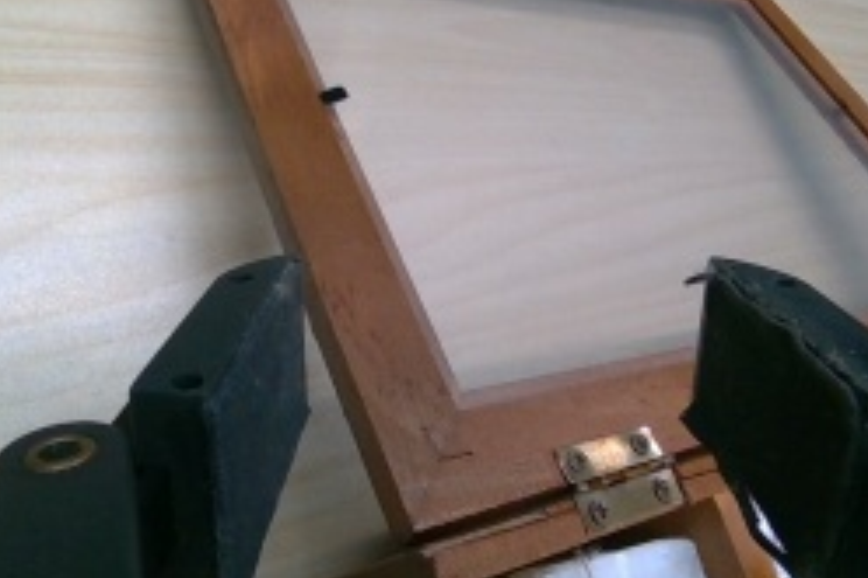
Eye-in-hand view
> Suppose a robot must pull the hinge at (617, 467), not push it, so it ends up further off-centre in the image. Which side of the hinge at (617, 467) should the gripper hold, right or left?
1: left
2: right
2
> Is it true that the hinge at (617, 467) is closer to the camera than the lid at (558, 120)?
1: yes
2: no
1
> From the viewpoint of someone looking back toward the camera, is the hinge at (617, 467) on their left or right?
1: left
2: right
1
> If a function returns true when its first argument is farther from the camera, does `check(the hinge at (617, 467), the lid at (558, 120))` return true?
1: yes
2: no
2
